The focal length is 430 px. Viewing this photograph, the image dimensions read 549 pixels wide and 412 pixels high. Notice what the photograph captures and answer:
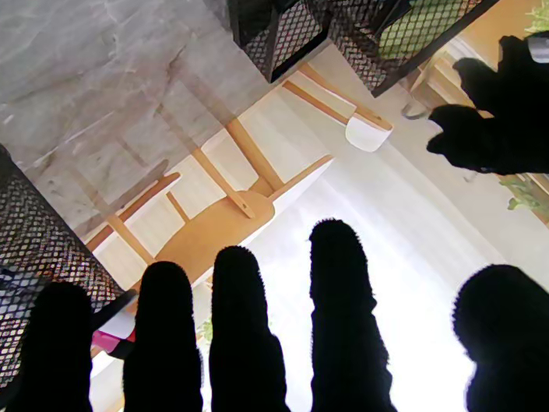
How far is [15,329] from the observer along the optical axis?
0.172m

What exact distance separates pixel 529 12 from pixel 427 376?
19.57 inches

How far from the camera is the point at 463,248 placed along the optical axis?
1.563 feet

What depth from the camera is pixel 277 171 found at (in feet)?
1.631

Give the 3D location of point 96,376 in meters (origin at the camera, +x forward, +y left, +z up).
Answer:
(0.443, 0.192, -0.183)

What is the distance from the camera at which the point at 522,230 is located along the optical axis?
486mm

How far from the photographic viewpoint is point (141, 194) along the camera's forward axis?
1.580 feet

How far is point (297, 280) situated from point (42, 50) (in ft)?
1.123

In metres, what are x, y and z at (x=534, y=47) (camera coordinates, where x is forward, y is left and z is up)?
(0.235, -0.140, 0.085)

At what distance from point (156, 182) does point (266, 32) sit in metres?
0.298

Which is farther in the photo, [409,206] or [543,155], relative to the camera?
[409,206]

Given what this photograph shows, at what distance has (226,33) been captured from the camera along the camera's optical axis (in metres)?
0.284

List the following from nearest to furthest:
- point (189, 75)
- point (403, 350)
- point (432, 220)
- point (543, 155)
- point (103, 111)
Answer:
1. point (543, 155)
2. point (103, 111)
3. point (189, 75)
4. point (403, 350)
5. point (432, 220)

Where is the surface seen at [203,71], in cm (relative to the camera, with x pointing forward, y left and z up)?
(31.2, 5.1, 9.7)

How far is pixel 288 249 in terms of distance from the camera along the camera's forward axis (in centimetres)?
46.8

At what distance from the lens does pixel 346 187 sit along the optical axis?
1.617 ft

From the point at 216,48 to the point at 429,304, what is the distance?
1.108 feet

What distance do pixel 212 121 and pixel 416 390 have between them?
350 millimetres

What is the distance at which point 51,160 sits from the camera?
25.3 cm

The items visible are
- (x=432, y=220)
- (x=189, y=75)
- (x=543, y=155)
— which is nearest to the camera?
(x=543, y=155)

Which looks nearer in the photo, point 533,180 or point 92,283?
point 92,283

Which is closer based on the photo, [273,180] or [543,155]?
[543,155]

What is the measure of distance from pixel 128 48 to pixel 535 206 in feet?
1.556
